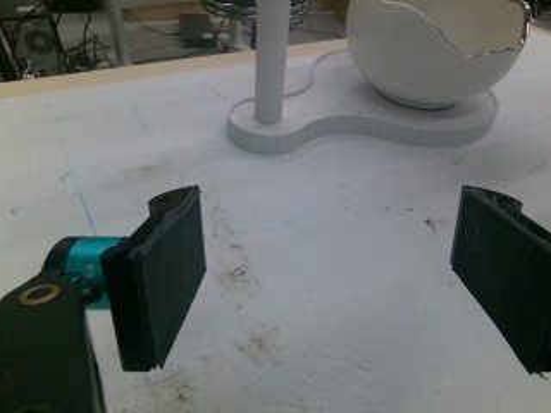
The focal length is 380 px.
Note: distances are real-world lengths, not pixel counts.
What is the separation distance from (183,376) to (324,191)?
0.439ft

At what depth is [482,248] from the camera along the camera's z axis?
0.302ft

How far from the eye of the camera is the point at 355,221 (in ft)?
0.713

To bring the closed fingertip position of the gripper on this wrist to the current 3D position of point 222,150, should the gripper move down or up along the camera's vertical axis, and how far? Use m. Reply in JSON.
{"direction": "up", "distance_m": 0.046}

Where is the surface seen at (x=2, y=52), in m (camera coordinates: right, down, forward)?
(-0.840, -0.476, 1.195)

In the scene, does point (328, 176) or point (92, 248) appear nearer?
point (92, 248)

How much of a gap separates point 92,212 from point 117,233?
0.077 feet

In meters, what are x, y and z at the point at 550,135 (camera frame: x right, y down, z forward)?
(0.241, -0.063, 0.312)

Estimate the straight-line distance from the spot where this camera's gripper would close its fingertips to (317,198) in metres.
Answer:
0.118

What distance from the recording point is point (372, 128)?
0.931 ft

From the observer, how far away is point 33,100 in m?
0.294

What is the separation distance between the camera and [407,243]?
20.7cm

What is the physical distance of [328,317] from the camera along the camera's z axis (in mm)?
171

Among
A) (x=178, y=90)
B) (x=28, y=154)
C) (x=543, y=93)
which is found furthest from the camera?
(x=543, y=93)

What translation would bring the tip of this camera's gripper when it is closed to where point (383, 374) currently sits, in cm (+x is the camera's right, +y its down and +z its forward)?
(2.9, 6.2, 4.0)

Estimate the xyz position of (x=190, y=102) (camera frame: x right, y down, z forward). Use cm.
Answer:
(-6.9, -8.5, 30.7)

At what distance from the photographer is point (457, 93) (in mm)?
269

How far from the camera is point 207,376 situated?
149 millimetres

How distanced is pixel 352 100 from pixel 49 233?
0.228m

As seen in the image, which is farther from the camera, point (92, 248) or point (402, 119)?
point (402, 119)

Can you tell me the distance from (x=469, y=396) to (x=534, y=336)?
0.303 ft

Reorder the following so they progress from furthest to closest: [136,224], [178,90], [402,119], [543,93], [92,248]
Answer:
[543,93]
[178,90]
[402,119]
[136,224]
[92,248]

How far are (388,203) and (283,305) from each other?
100 mm

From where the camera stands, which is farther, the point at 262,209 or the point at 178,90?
the point at 178,90

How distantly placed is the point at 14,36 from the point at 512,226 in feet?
5.299

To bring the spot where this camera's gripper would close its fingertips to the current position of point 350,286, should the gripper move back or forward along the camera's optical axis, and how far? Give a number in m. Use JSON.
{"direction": "forward", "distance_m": 0.071}

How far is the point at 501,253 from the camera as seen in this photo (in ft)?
0.278
